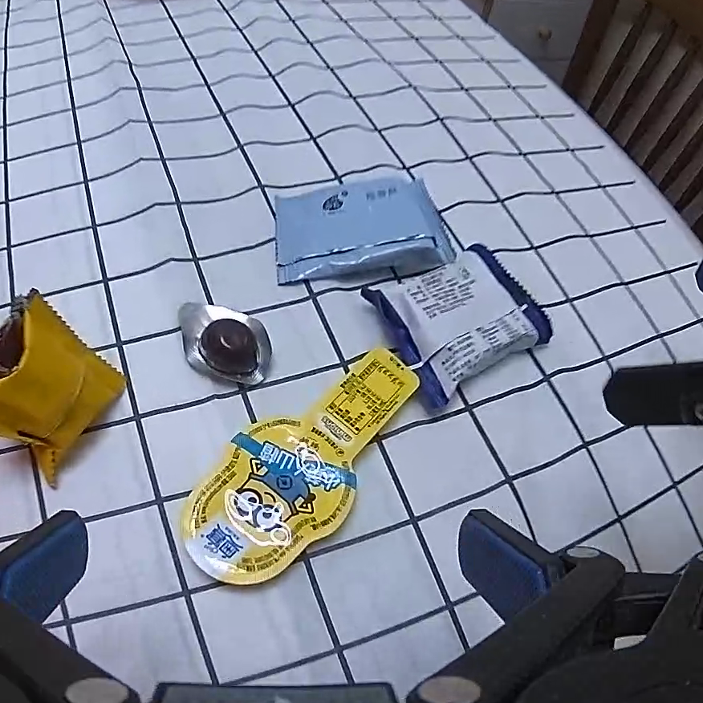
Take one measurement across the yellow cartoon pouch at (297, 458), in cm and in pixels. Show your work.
Actual span ≈ 5.0 cm
Endpoints: (267, 419), (344, 519)
Apparent span = √((344 − 267)² + (519 − 419)²) = 126 px
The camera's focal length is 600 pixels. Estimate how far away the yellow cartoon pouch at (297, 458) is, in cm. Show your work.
Depth = focal length × actual span / apparent span = 600 × 5.0 / 126 = 23.8 cm
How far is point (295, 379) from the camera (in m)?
0.263
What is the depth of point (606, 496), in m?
0.243
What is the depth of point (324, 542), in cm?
22.8
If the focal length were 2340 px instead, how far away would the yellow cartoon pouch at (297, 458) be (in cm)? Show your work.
Depth = focal length × actual span / apparent span = 2340 × 5.0 / 126 = 92.9 cm
